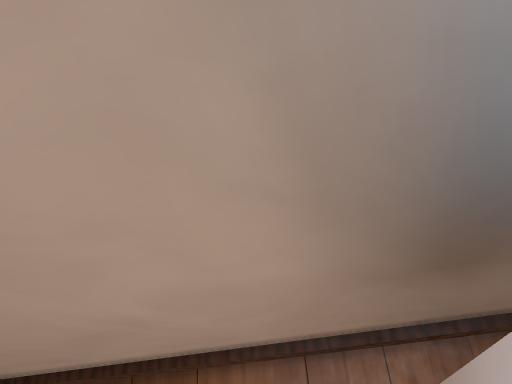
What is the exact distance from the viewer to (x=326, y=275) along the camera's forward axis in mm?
857

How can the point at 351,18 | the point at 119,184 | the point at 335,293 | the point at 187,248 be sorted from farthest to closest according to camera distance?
the point at 335,293
the point at 187,248
the point at 119,184
the point at 351,18

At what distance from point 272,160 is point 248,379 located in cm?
124.7

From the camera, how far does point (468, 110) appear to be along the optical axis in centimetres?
42.9

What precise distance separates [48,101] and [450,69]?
14.75 inches

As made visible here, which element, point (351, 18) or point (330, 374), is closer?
point (351, 18)

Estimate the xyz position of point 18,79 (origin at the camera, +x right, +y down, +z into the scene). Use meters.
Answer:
(-0.205, -0.097, 0.349)

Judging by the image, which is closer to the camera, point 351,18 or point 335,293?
point 351,18

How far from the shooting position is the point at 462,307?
120.0cm

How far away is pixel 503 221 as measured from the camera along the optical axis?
0.684m

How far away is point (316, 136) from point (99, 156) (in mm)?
242

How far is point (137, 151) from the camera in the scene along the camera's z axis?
1.467 feet

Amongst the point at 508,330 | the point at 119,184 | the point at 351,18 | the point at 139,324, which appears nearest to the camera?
the point at 351,18

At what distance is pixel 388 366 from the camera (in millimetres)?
1389

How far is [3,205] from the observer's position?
523 mm

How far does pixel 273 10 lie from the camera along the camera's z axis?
0.310m

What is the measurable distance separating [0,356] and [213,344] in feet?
2.252

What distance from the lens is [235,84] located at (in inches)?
14.68

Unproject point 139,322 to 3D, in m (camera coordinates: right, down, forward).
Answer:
(-0.310, 0.347, 1.073)

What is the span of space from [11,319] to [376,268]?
2.805 feet

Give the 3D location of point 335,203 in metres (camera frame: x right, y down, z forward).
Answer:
(0.115, 0.017, 0.585)

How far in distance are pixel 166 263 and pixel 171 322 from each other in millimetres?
434

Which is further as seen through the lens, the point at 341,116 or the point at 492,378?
the point at 341,116
